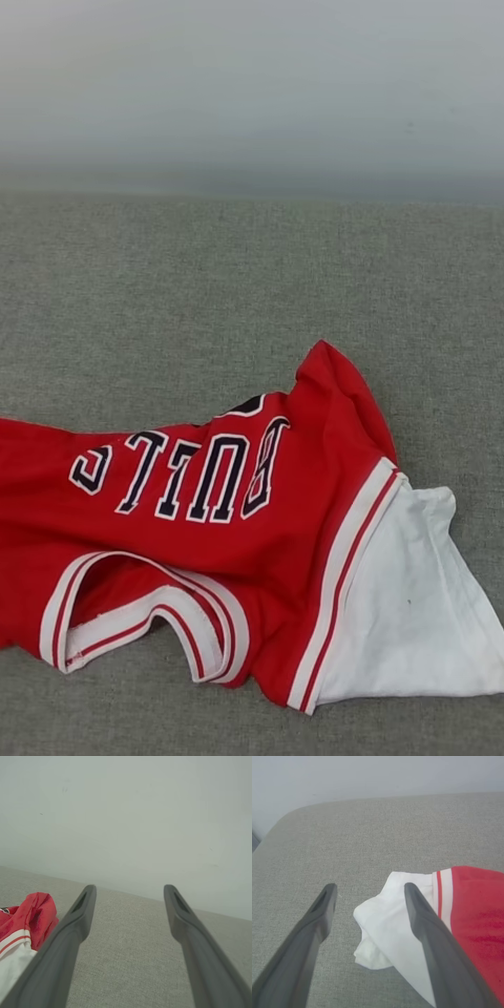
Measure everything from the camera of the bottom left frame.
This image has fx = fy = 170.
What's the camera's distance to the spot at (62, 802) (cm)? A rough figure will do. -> Depth: 61 cm.
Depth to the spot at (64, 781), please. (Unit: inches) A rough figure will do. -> It's 23 in away.
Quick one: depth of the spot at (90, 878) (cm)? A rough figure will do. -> Roughly 70 cm.
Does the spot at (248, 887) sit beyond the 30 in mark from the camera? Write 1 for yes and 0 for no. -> 0
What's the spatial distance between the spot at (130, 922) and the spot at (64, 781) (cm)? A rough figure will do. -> My estimate is 54 cm.
